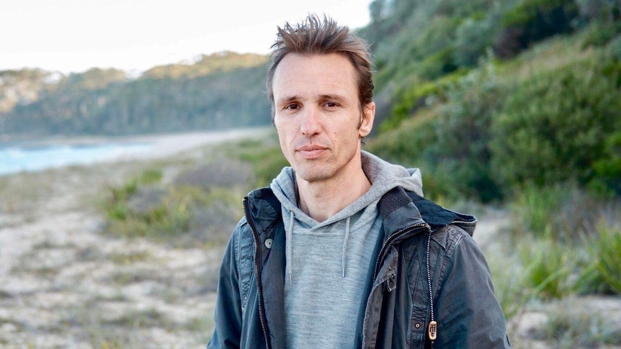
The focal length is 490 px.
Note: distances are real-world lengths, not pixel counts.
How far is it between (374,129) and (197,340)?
11.8 meters

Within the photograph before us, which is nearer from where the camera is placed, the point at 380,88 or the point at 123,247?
the point at 123,247

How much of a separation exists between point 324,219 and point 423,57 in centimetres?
2124

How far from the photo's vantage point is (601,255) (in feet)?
16.4

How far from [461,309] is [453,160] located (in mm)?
8957

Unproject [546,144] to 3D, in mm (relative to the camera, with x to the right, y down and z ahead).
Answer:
(3757, -482, 7871)

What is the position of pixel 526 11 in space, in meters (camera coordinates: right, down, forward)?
(6.26, -4.72, 14.34)

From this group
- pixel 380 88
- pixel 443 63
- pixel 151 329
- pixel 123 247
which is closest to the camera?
pixel 151 329

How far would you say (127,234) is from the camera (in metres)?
9.38

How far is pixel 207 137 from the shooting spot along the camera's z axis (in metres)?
72.5

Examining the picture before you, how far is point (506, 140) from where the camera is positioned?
8.61 metres

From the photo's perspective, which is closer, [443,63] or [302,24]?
[302,24]

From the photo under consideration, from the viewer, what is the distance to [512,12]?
14750 mm

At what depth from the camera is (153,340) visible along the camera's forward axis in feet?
17.0

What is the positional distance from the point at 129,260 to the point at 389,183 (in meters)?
7.01

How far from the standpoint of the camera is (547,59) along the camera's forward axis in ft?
33.3

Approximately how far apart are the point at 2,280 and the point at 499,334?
7.64 m

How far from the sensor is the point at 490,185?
378 inches

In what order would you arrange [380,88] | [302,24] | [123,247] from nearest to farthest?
[302,24]
[123,247]
[380,88]

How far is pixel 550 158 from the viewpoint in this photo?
25.8 ft

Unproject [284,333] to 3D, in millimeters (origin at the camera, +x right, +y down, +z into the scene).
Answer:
(-98, 591, 1834)

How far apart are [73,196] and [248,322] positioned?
1555 centimetres

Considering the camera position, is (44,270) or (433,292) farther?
(44,270)
